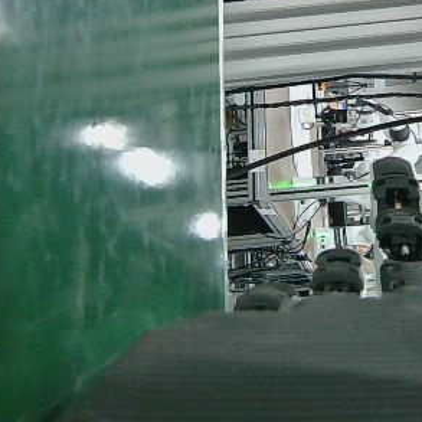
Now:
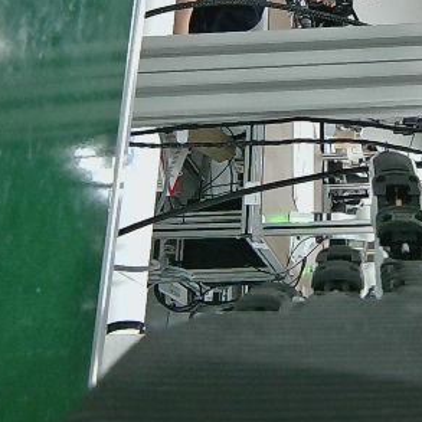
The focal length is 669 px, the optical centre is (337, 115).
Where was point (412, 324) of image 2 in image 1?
on the gripper
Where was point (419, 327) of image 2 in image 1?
on the gripper
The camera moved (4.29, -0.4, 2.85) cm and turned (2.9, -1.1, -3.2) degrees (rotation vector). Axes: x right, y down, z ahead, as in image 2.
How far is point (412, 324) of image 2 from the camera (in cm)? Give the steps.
Match in image 1: it moves with the camera, so can't triangulate
Depth by eye ≈ 8.9 cm
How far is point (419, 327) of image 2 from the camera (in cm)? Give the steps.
Match in image 1: it moves with the camera, so can't triangulate
Depth by eye ≈ 8.8 cm
